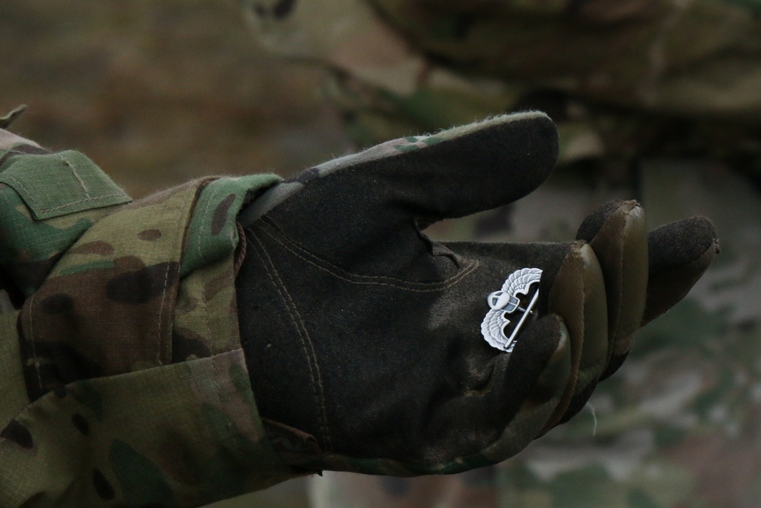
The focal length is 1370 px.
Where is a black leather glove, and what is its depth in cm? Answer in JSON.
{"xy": [434, 306], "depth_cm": 55.6}
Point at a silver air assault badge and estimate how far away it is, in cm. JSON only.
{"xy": [508, 307], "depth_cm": 55.1}
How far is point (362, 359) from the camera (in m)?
0.532
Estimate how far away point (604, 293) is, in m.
0.507
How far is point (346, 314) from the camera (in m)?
0.541
